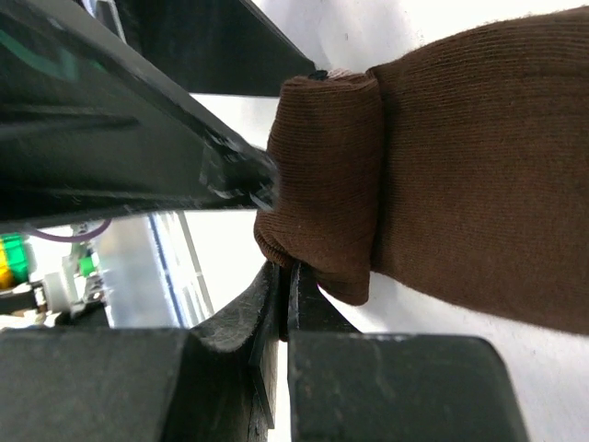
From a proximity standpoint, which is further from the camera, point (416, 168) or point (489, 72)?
point (416, 168)

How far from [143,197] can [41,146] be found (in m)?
0.02

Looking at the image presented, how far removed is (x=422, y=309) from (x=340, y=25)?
11.2 centimetres

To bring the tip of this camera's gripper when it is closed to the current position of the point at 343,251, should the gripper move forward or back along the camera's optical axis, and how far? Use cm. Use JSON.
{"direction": "back", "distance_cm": 2.7}

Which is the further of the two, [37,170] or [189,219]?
[189,219]

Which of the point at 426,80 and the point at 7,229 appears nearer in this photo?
the point at 7,229

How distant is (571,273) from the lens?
8.7cm

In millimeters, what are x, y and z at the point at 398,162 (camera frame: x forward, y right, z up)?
(121, 32, 19)

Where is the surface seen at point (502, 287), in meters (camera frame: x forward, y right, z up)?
(0.101, 0.056, -0.019)

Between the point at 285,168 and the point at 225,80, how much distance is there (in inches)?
2.34

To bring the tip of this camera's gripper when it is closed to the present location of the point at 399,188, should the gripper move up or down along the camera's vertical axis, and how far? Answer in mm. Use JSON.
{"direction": "up", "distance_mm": 29}

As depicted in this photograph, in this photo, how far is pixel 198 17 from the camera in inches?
5.24

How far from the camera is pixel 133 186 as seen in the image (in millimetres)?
89

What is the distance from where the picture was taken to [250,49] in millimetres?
138

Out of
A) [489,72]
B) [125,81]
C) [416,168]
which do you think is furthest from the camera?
[416,168]

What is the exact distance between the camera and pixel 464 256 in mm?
107

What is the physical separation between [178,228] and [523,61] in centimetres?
29.2

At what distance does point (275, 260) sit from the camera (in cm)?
13.2

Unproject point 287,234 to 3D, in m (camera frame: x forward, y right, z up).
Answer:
(0.122, -0.005, -0.005)

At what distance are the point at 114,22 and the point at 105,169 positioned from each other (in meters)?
0.09

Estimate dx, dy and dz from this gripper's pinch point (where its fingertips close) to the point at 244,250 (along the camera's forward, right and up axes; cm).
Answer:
(8.4, -3.2, -0.1)

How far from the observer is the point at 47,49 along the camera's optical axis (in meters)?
0.07

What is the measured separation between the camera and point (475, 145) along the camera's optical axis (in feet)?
0.33

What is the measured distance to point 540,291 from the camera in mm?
93

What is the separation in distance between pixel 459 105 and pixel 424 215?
3.5cm

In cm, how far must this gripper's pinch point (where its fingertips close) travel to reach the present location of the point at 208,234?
14.2

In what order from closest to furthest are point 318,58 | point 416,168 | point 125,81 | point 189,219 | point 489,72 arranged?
point 125,81 < point 489,72 < point 416,168 < point 318,58 < point 189,219
